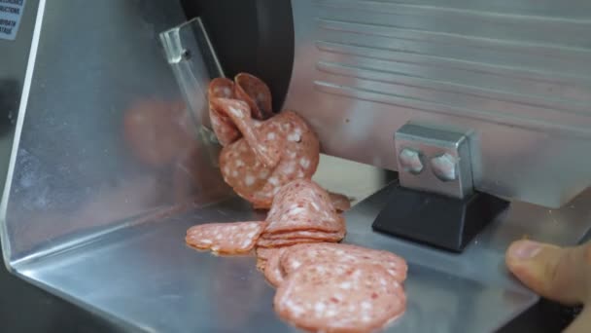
(1) In terms of distance to the camera, which is greater: the black plastic base or the clear plastic guard? Answer in a sentence.
Solution: Of the black plastic base and the clear plastic guard, the one with the larger depth is the clear plastic guard.
(2) Any idea how wide the metal bracket is? Tell me briefly.
Solution: The metal bracket measures 32 millimeters across.
(3) I need the width of the clear plastic guard. Tell me briefly.
Solution: In reality, the clear plastic guard is 23 millimeters wide.
(4) How far into the scene is the metal bracket, counting from the camera? Answer in a sentence.
Solution: The estimated depth of the metal bracket from the camera is 530 millimeters.
